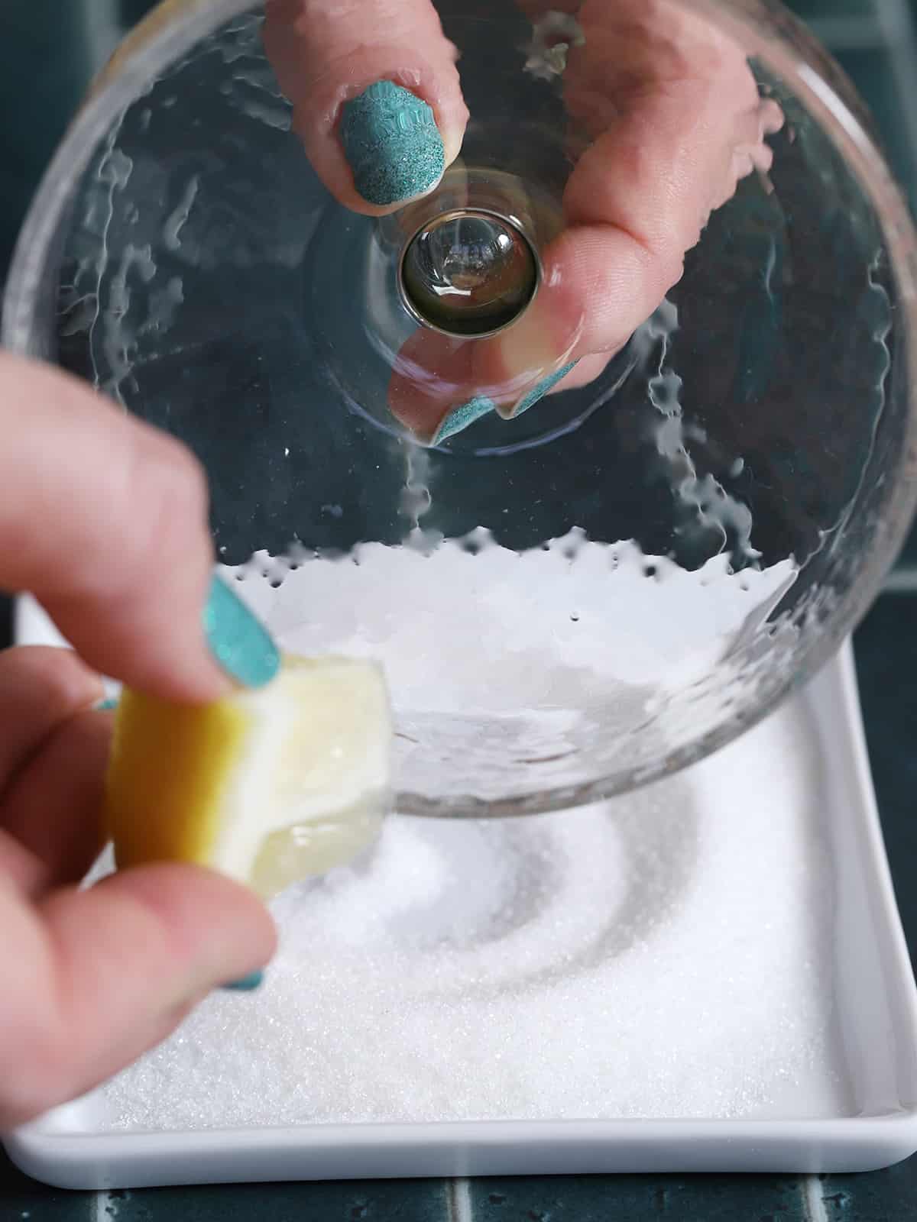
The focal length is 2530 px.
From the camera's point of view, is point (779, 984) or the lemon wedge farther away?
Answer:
Point (779, 984), by depth.
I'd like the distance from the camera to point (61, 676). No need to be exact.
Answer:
30 centimetres or so.
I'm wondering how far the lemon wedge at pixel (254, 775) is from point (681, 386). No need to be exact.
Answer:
Approximately 10 centimetres.
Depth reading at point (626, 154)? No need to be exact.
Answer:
About 32 centimetres from the camera.
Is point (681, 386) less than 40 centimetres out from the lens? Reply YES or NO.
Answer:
YES.
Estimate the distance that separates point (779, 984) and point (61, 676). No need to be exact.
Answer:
Best guess: 11 centimetres.
